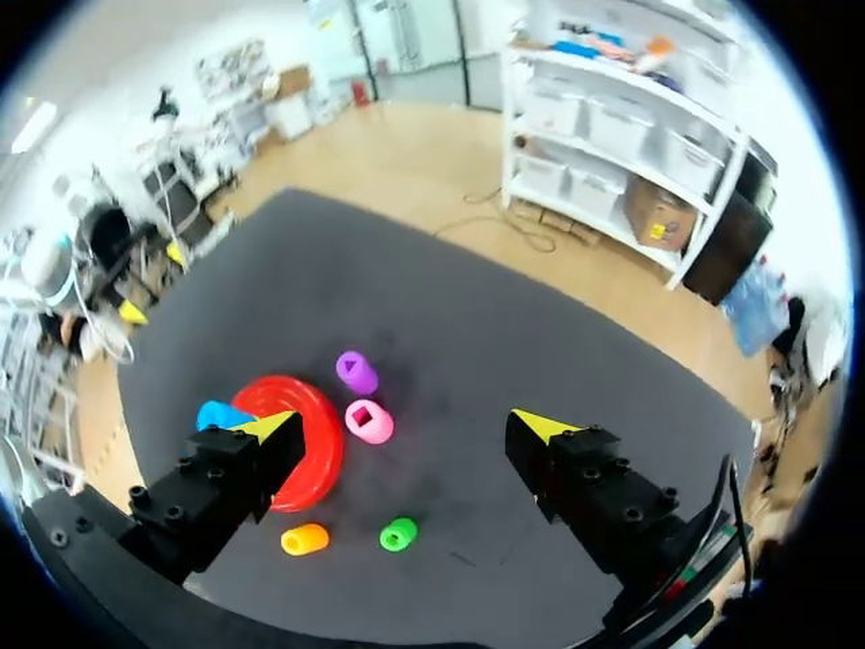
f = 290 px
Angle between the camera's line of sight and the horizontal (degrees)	59
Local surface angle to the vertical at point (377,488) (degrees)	90
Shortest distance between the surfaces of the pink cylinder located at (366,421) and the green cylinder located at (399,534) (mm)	82
